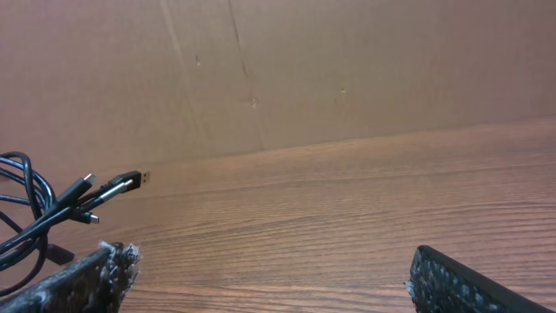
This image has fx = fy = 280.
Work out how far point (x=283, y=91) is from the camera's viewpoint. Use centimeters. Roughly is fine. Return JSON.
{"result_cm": 60}
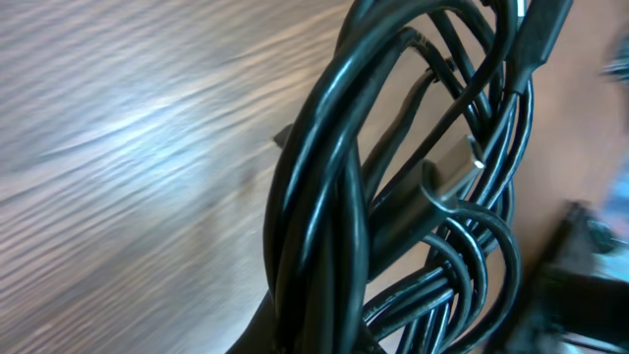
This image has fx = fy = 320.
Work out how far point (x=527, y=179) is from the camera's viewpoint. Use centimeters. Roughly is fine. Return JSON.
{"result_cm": 40}
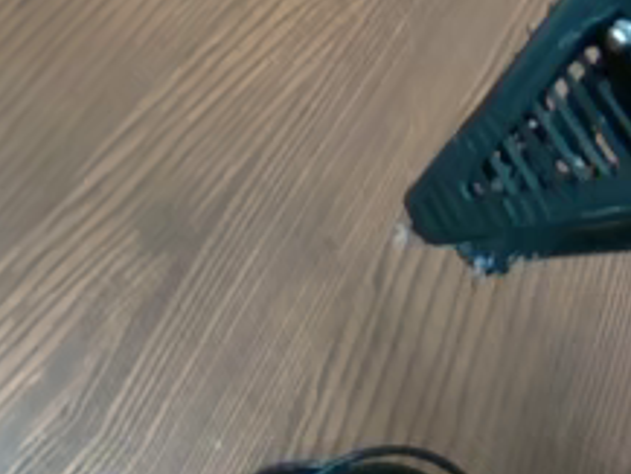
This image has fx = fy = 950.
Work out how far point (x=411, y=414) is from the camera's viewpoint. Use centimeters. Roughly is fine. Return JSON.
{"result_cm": 50}
